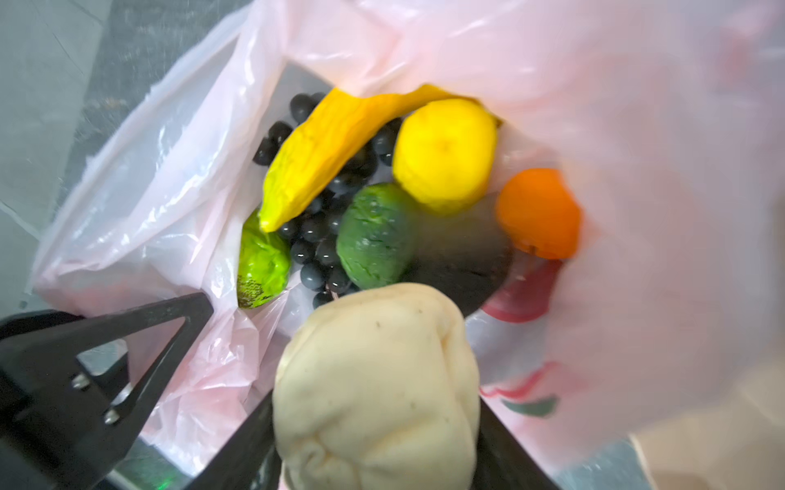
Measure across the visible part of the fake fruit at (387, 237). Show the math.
Actual size ≈ 4.7 cm
Opposite edges: (338, 230), (415, 242)
Size in pixels = √((415 − 338)² + (242 − 230)²) = 78 px
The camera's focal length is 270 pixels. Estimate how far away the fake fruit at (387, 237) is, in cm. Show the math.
Distance = focal length × actual size ÷ size in pixels = 270 × 4.7 ÷ 78 = 16.3 cm
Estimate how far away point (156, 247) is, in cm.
15.4
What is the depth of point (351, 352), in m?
0.070
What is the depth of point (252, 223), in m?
0.193
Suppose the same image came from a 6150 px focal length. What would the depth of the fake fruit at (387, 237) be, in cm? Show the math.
Distance = focal length × actual size ÷ size in pixels = 6150 × 4.7 ÷ 78 = 370.6 cm
